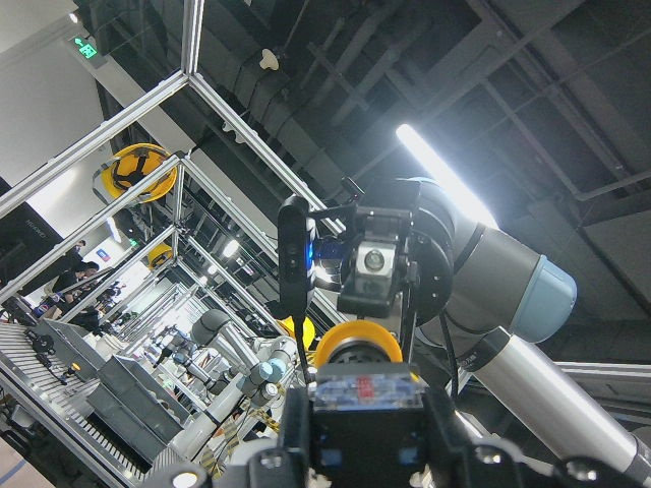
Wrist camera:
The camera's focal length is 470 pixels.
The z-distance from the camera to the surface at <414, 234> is 0.309 meters.
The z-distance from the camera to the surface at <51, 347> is 1.918 meters.
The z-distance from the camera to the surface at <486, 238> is 0.419 meters.
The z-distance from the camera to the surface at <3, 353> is 1.511 meters.
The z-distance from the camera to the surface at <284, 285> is 0.350 meters.
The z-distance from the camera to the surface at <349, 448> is 0.134 meters.
